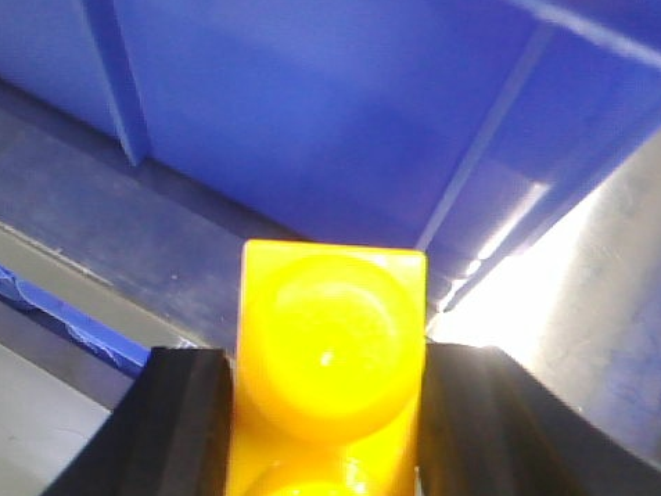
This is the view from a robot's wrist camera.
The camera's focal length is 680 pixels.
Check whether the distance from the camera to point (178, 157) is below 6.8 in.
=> no
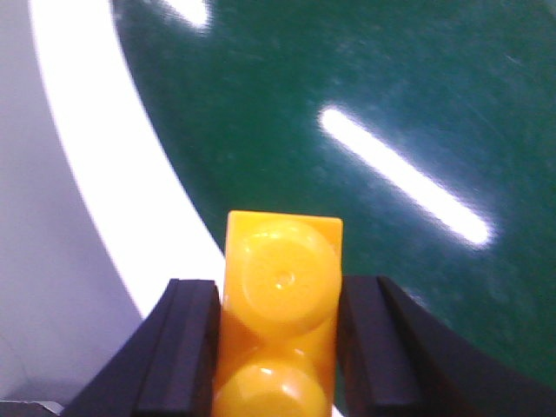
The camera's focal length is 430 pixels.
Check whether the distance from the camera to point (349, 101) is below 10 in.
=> no
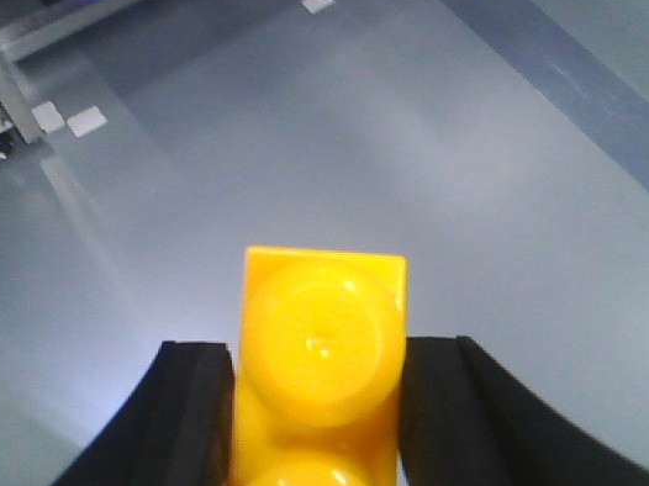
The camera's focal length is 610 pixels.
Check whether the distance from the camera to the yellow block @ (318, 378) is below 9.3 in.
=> yes
